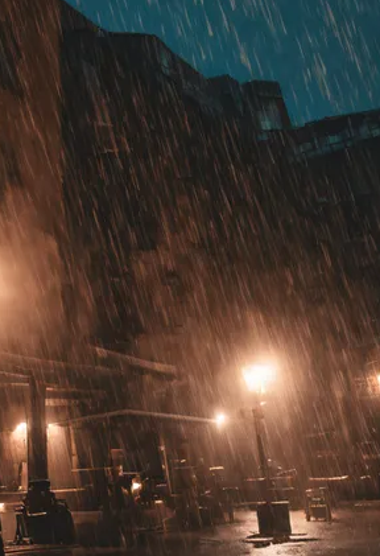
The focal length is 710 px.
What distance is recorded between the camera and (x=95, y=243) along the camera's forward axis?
27030 millimetres

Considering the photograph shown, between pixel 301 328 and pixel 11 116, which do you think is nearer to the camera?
pixel 11 116

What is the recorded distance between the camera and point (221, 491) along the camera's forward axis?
19.9 metres

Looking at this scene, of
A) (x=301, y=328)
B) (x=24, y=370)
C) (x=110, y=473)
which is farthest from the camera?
(x=301, y=328)

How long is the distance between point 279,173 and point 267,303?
28.5 feet

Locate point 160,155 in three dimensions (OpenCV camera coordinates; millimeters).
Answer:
(-1354, -5563, 32091)

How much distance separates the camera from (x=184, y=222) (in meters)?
32.0

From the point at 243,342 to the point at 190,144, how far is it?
386 inches

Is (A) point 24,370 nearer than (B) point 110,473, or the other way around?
(A) point 24,370

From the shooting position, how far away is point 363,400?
3404 centimetres

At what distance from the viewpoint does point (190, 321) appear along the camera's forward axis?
30.6m

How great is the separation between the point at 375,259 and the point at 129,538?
27559 millimetres

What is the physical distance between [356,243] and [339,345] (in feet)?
22.9

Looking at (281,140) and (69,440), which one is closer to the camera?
(69,440)

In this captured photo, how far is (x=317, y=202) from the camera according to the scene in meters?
41.2

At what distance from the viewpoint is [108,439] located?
880 inches

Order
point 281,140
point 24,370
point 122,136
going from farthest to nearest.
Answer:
point 281,140 → point 122,136 → point 24,370

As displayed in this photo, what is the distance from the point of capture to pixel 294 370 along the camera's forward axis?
111 ft

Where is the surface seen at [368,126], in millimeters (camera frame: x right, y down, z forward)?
(11696, -9936, 46833)

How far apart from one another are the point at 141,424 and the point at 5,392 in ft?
12.5

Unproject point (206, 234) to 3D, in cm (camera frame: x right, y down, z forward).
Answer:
(77, -205, 3342)

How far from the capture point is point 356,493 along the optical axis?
25090mm

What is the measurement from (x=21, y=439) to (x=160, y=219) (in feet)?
37.8
